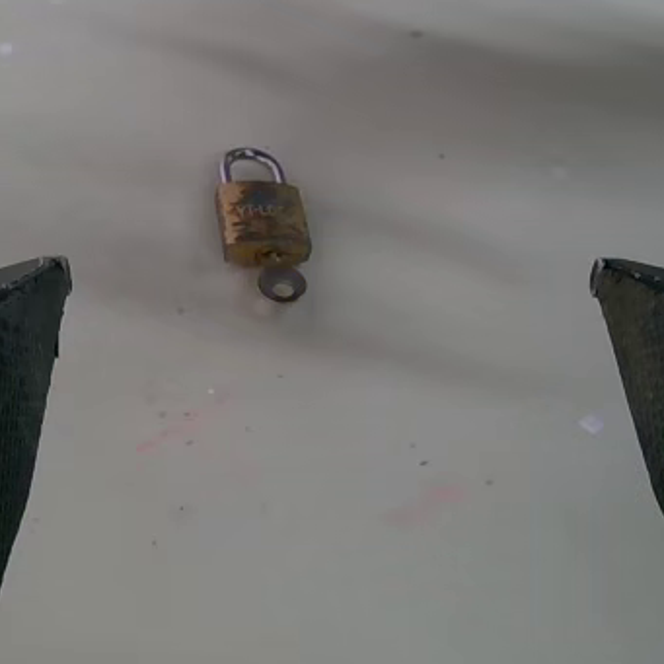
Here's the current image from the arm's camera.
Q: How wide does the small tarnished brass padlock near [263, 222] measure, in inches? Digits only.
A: 0.9
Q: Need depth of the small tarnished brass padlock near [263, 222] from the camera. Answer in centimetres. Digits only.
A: 19.8
